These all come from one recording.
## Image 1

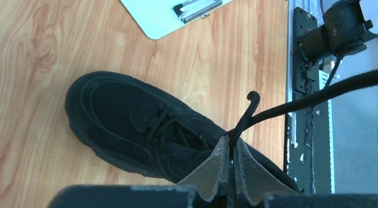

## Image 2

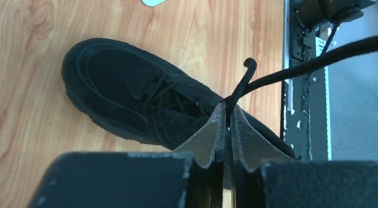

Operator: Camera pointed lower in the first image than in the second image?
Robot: No
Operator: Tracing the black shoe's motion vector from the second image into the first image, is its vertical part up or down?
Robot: Down
